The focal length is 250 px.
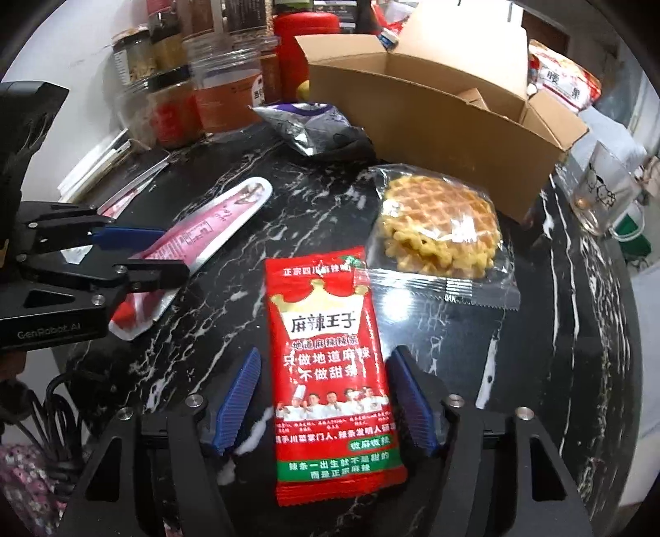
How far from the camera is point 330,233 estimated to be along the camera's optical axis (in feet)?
0.55

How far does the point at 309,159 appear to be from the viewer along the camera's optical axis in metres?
0.22

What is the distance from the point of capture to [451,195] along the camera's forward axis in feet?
0.49

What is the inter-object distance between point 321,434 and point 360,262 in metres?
0.10

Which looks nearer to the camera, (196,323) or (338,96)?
(196,323)

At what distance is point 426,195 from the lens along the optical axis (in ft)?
0.50

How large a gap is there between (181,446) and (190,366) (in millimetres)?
76

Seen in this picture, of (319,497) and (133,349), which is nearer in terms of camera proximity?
(319,497)

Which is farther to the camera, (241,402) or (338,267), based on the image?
(338,267)

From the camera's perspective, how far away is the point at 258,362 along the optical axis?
115 millimetres

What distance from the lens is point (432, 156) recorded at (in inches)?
7.35

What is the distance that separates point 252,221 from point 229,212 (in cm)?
1.9

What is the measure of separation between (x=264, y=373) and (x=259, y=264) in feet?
0.22

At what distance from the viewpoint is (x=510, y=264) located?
15.4 centimetres

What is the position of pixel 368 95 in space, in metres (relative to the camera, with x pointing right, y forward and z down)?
(0.037, 0.169, -0.156)

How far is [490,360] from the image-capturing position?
0.12 m

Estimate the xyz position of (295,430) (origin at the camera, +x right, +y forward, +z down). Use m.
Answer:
(-0.013, 0.096, 0.064)

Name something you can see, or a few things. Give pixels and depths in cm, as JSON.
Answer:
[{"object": "red snack packet", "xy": [330, 372], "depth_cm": 11.0}, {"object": "wrapped waffle", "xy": [437, 223], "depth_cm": 13.8}]
